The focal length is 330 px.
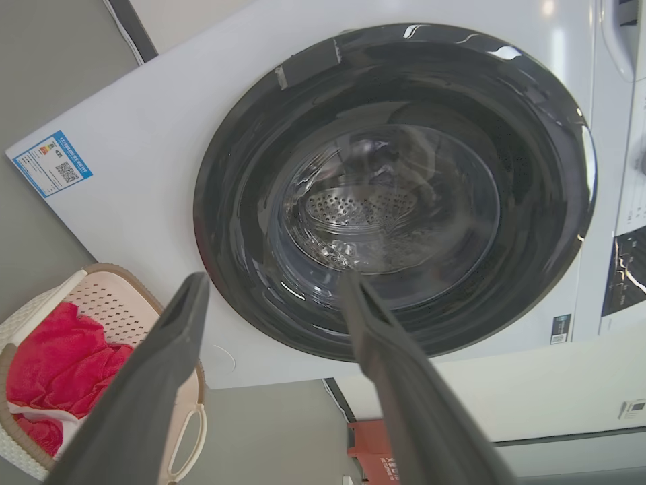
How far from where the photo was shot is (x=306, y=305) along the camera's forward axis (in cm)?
59.2

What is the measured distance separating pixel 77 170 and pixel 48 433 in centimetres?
34.7

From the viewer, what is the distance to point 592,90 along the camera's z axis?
1.277ft

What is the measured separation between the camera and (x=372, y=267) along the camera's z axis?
592mm

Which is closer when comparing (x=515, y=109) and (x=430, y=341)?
(x=515, y=109)

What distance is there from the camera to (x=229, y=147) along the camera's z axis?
419 mm

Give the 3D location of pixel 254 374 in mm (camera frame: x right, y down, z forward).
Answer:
(-158, 305, 737)

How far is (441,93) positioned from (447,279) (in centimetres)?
30.1

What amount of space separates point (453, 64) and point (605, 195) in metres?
0.281

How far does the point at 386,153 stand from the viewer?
470 mm

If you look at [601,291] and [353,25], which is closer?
[353,25]

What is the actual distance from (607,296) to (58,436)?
814 mm

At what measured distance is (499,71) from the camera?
363 mm

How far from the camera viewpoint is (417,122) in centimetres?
42.1

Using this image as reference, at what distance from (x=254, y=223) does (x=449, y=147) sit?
0.283 metres

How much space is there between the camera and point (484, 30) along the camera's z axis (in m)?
0.354

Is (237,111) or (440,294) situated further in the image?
(440,294)

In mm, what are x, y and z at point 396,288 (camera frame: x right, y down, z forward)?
(129, 83, 608)

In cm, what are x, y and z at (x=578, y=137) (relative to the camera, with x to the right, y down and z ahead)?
(28.5, -11.7, 40.1)

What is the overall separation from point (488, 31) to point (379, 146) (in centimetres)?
16.3

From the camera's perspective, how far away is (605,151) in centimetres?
43.1
